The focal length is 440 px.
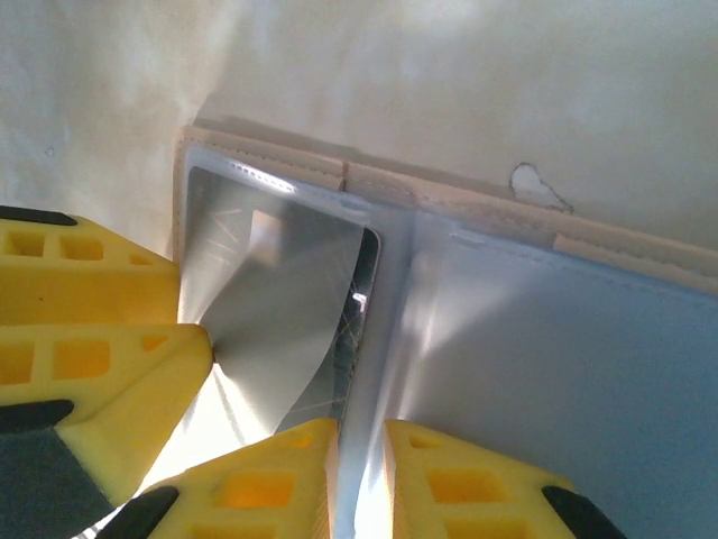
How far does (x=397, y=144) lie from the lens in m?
0.09

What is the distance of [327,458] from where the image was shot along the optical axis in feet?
0.24

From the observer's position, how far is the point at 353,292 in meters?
0.09

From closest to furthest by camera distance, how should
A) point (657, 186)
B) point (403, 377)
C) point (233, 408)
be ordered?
point (657, 186), point (403, 377), point (233, 408)

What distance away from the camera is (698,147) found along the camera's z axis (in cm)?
6.3

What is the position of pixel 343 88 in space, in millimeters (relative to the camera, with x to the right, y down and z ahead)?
(-3, -40, 94)

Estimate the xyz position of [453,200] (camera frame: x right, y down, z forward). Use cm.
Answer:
(1.8, -1.4, 8.5)

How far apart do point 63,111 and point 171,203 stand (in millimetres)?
69

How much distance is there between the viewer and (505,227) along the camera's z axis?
0.08 meters

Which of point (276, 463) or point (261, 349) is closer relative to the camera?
point (276, 463)

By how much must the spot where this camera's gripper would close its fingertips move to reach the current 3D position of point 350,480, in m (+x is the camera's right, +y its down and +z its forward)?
(-0.003, 0.014, 0.012)

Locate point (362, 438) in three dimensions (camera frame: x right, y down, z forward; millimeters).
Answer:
(1, 38, 102)

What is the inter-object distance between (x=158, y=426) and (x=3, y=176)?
0.17 metres

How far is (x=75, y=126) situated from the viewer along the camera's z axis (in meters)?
0.16

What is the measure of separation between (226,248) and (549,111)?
0.08 meters

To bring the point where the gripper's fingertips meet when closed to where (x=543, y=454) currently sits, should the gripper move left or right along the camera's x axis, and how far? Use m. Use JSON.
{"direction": "right", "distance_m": 0.034}

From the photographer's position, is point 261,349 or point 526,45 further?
point 261,349

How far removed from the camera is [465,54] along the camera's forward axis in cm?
7.9

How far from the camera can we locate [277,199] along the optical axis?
0.10 m

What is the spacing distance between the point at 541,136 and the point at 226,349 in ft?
0.30

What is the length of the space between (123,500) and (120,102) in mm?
116

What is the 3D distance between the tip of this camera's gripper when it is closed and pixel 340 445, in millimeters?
12

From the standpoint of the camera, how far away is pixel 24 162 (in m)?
0.18

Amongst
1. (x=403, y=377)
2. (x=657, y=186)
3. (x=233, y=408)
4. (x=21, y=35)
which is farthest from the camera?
(x=21, y=35)

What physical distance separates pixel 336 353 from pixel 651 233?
64 mm

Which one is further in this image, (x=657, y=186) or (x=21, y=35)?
(x=21, y=35)

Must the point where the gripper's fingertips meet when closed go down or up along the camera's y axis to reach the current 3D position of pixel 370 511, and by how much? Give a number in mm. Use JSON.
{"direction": "down", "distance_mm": 21}
